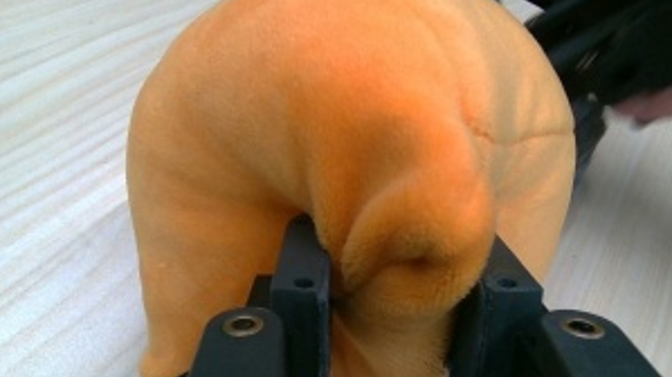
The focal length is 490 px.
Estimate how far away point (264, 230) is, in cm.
9.9
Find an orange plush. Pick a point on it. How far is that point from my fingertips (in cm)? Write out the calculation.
Where the fingertips would meet: at (383, 259), depth ~ 11.4 cm
Orange plush: at (360, 169), depth ~ 7.9 cm
Ahead = object depth - fingertip depth = 7.9 - 11.4 = -3.5 cm
Right of the fingertips ~ -0.6 cm
Down from the fingertips ~ -1.7 cm
Distance = sqrt(ahead**2 + right**2 + down**2) = sqrt((-3.5)**2 + (-0.6)**2 + (-1.7)**2) = 3.9 cm
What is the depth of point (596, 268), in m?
0.228
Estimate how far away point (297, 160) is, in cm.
8.5
